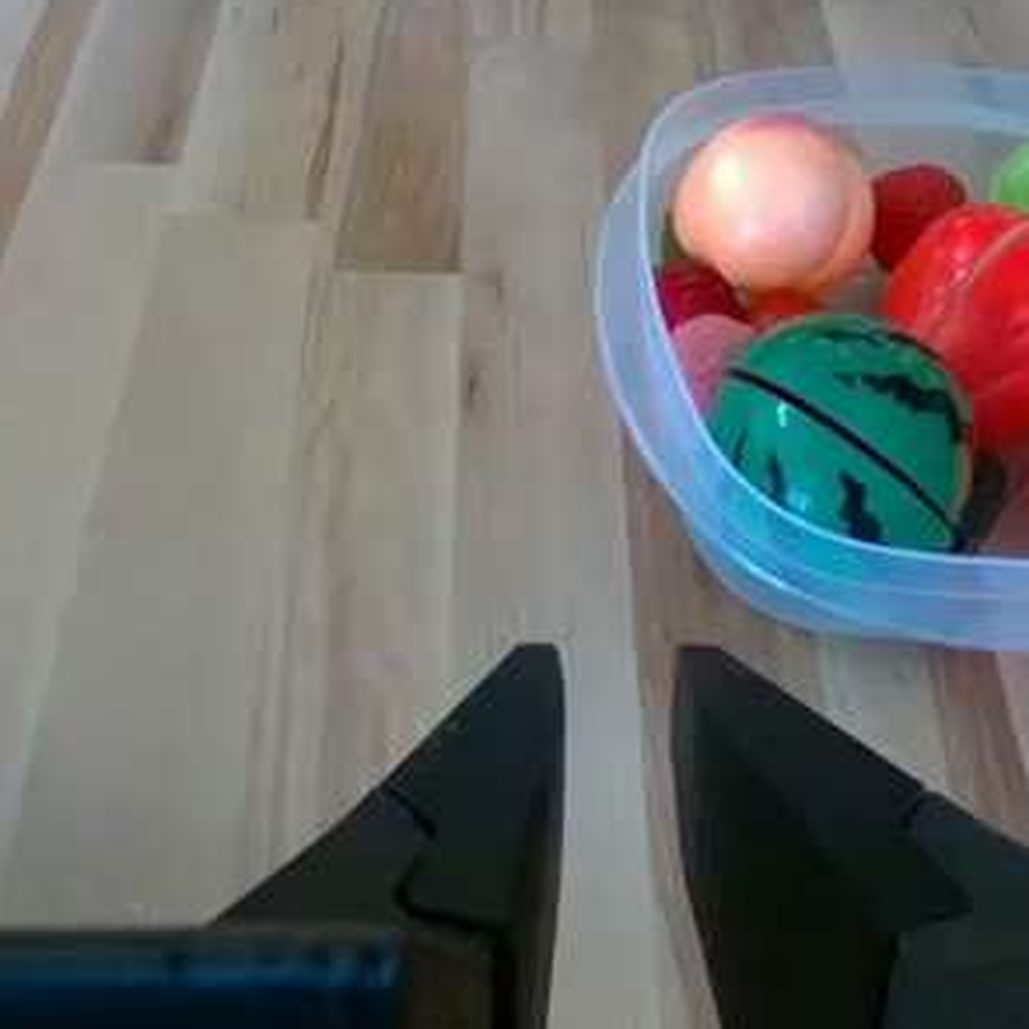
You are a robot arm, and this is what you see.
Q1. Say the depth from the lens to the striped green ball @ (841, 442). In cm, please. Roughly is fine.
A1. about 24 centimetres

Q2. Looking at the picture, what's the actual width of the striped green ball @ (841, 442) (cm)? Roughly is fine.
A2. about 6 centimetres

